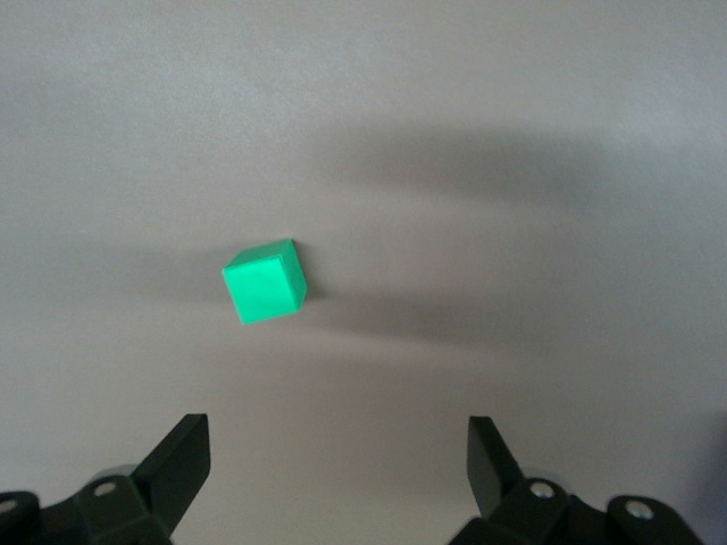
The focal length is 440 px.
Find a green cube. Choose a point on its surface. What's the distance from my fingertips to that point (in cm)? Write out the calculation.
Where the fingertips would meet: at (339, 443), depth ≈ 16.4 cm
Green cube: at (266, 281), depth ≈ 23.2 cm
Ahead = object depth - fingertip depth = 23.2 - 16.4 = 6.8 cm
Right of the fingertips ≈ -4.2 cm
Down from the fingertips ≈ -6.0 cm
Total distance = √(ahead² + right² + down²) = √(6.8² + (-4.2)² + (-6.0)²) = 10.0 cm
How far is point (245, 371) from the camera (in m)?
0.295
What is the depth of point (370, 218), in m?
0.258
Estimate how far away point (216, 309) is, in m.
0.280
